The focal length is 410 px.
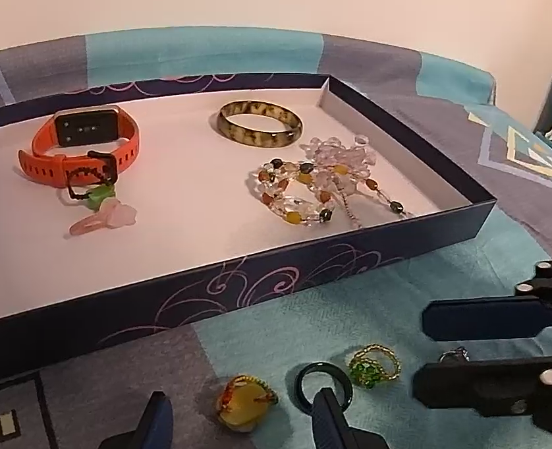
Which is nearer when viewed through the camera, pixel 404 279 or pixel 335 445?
pixel 335 445

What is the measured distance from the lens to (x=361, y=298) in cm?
18.4

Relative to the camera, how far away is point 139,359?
13.6 centimetres

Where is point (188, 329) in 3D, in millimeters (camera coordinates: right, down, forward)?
(-34, 41, 152)

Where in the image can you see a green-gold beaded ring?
[372,365]

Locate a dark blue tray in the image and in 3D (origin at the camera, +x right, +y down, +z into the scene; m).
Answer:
[170, 311], at (-0.038, 0.031, 0.141)

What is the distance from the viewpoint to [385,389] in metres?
0.146

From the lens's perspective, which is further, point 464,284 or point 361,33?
point 361,33

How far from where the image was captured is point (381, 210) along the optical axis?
0.239 meters

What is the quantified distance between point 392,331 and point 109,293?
0.394ft

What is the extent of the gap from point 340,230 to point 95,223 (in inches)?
4.91

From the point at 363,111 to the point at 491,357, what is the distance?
0.214 m

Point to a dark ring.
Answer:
[319, 384]

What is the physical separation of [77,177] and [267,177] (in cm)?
10.5

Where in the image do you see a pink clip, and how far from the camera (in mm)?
[101,220], 181 mm

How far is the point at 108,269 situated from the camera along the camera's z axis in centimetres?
16.4

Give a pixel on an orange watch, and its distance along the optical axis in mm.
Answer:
(80,140), 237 mm

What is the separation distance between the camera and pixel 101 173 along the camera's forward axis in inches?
8.08

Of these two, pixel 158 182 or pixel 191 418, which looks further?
pixel 158 182

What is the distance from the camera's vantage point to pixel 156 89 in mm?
273

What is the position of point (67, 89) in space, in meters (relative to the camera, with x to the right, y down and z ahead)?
(-0.185, -0.132, 0.323)

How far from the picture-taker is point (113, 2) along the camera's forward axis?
318mm

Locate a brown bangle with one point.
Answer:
[258, 122]
